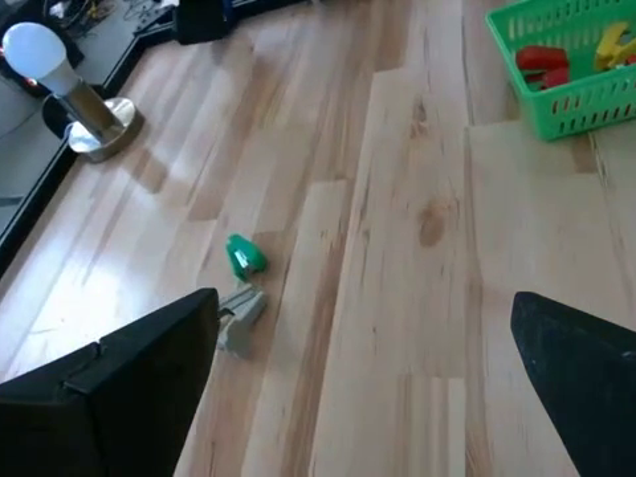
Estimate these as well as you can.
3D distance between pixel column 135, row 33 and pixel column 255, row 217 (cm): 53.2
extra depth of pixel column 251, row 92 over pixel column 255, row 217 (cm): 13.0
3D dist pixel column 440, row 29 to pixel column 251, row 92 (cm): 22.5
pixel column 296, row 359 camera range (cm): 29.2
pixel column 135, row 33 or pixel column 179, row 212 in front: pixel column 179, row 212
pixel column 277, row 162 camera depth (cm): 42.3
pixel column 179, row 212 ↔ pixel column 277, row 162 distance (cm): 11.2
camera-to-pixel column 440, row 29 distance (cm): 45.3
